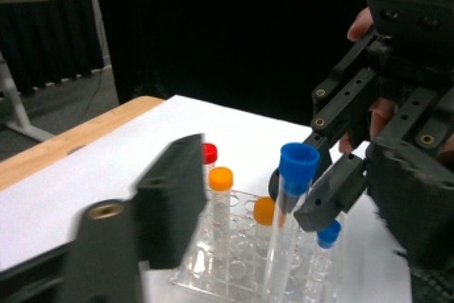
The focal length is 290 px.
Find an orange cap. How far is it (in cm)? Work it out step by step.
Location: (263, 211)
Endpoints: (261, 224), (265, 197)
Apparent size = √((265 - 261)² + (224 - 197)²) = 27 px
Physical size ≈ 2.1 cm
Distance from the camera = focal length × physical size / apparent size = 290 × 2.1 / 27 = 22.6 cm
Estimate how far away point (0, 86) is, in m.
1.425
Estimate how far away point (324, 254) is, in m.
0.247
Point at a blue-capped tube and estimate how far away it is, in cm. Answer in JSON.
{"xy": [298, 154], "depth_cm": 12.9}
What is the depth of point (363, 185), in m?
0.144
